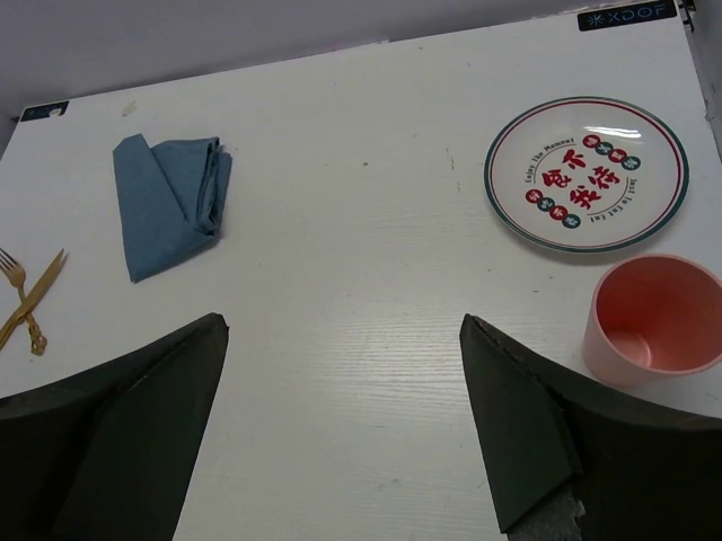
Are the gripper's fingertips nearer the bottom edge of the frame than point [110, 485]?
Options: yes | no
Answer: no
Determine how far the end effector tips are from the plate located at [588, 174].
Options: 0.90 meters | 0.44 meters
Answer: 0.44 meters
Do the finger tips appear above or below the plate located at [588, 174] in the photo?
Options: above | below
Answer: below
